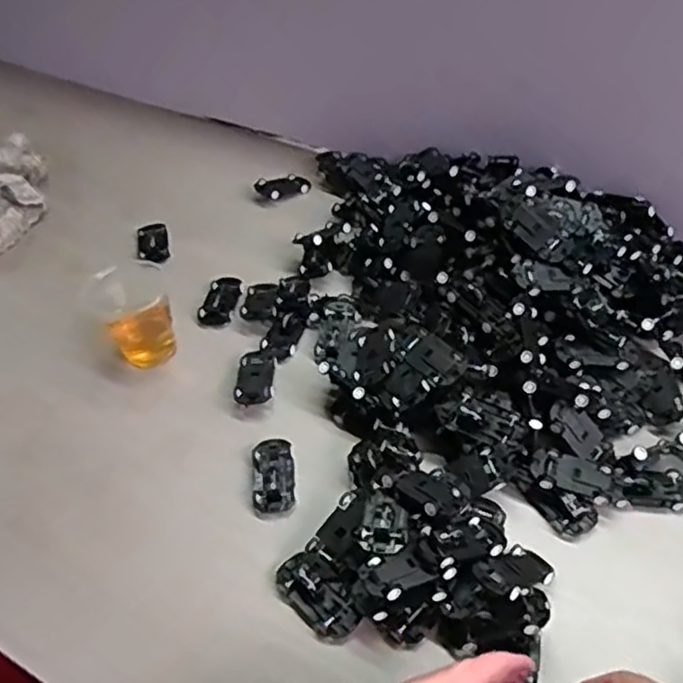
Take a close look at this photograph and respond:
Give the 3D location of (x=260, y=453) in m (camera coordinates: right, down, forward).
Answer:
(-0.061, 0.086, 0.527)

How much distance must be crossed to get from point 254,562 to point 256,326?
22.8cm

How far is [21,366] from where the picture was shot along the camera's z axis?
2.059 feet

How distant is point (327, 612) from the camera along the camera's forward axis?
0.43 m

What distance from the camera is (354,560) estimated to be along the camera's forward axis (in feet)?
1.43

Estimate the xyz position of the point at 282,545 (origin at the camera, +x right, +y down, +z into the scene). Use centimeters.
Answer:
(-4.1, 14.3, 47.8)

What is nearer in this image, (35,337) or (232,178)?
(35,337)

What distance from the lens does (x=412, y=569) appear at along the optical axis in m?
0.42

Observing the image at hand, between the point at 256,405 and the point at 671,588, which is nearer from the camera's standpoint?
the point at 671,588

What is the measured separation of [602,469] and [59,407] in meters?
0.44

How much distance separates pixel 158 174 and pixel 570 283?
48.4cm

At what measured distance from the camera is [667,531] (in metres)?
0.46

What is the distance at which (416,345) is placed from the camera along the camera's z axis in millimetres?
533

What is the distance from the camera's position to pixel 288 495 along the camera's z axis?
50.1 centimetres

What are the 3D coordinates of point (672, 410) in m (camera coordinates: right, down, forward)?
(0.251, 0.052, 0.512)

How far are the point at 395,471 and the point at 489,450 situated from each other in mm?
69

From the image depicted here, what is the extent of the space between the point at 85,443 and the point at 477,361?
32.2 cm

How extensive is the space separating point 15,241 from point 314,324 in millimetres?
348

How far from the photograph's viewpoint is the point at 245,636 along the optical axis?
0.43 meters

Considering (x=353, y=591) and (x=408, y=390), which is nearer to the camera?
(x=353, y=591)

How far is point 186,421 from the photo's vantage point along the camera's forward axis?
22.29 inches

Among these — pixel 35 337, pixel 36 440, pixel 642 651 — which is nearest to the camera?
pixel 642 651

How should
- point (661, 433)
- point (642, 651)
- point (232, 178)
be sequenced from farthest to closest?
point (232, 178)
point (661, 433)
point (642, 651)
